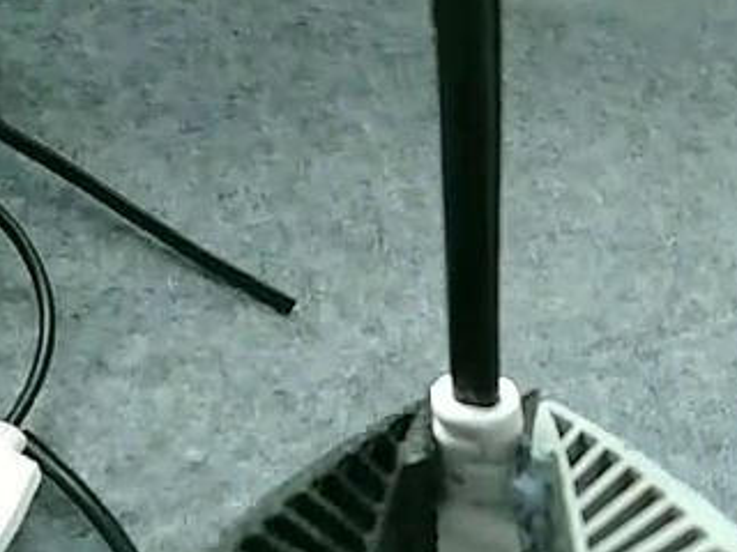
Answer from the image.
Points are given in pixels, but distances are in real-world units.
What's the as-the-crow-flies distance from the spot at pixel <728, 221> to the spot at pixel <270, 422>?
A straight line from the spot at pixel <728, 221> to the spot at pixel <270, 422> would be 20.0 cm long.
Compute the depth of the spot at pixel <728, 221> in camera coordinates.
The depth of the spot at pixel <728, 221> is 37.6 cm.
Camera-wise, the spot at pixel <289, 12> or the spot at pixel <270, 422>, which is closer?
When the spot at pixel <289, 12> and the spot at pixel <270, 422> are compared by distance to the camera, the closer is the spot at pixel <270, 422>.
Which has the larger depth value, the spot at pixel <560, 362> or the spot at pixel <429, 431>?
Of the spot at pixel <560, 362> and the spot at pixel <429, 431>, the one with the larger depth is the spot at pixel <560, 362>.
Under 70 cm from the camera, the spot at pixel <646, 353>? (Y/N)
Y
